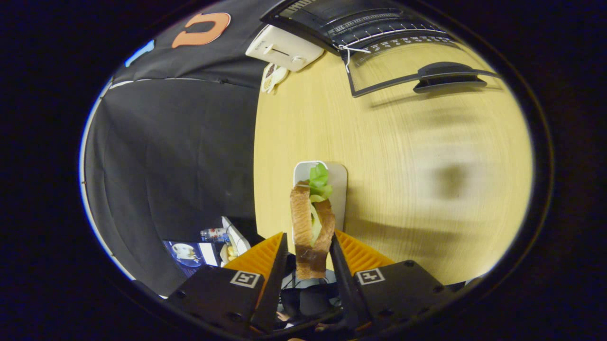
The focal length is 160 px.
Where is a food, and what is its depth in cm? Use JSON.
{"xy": [310, 231], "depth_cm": 12.0}
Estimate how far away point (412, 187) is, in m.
0.155
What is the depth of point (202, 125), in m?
0.650
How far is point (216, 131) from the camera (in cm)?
71.1
